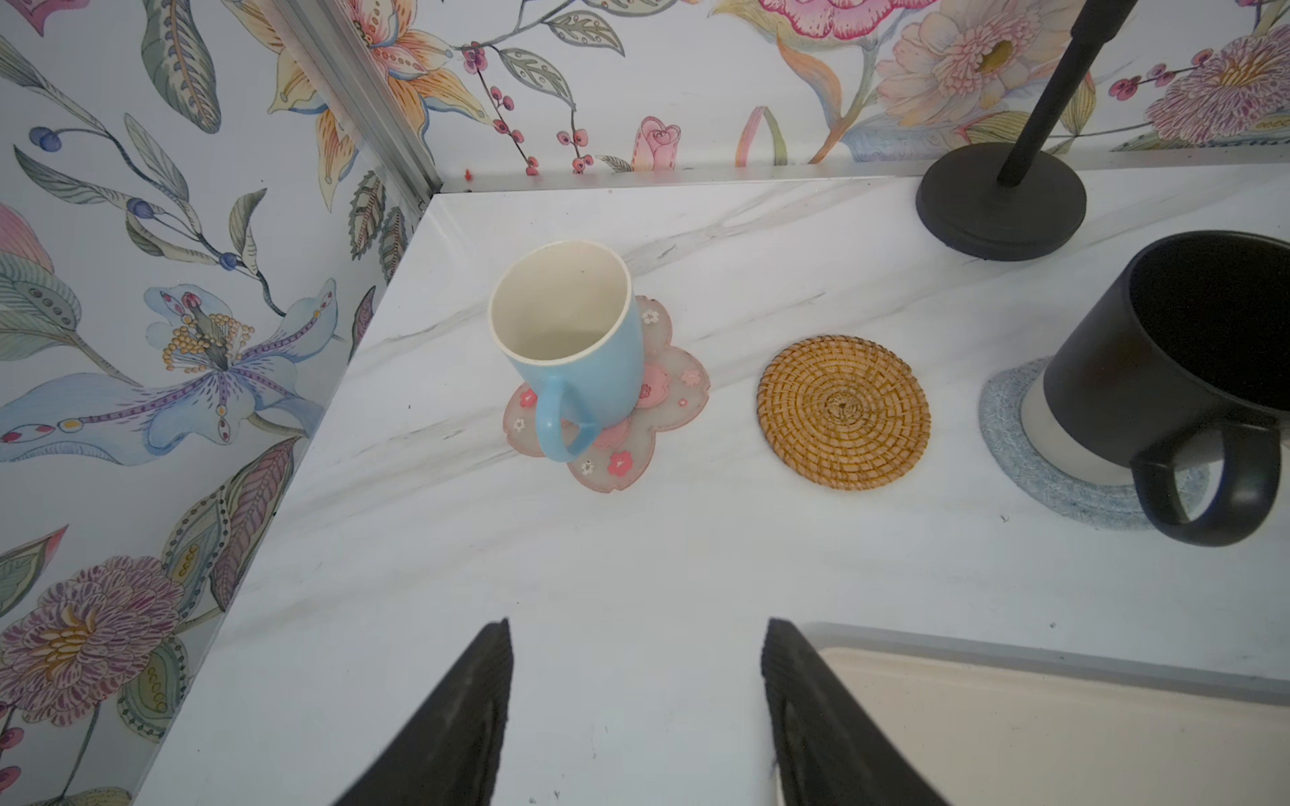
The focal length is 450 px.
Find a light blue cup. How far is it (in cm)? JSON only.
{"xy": [562, 303], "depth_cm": 29.8}
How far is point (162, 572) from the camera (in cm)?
32.5
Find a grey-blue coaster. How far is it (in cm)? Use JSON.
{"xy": [1099, 505], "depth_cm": 25.2}
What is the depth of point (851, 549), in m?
0.267
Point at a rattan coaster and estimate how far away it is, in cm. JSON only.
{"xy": [844, 415], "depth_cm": 30.0}
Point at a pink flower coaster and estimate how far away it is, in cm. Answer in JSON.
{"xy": [611, 465], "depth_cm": 31.4}
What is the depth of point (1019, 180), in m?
0.341
